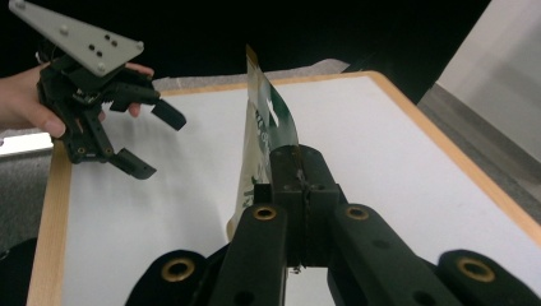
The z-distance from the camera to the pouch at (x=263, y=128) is 0.149 m.
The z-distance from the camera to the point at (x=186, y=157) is 0.350 m.
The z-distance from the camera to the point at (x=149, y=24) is 0.789 m.
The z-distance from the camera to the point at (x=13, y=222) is 0.847 m.
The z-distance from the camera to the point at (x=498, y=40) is 1.406 m.
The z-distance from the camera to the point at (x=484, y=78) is 1.497 m.
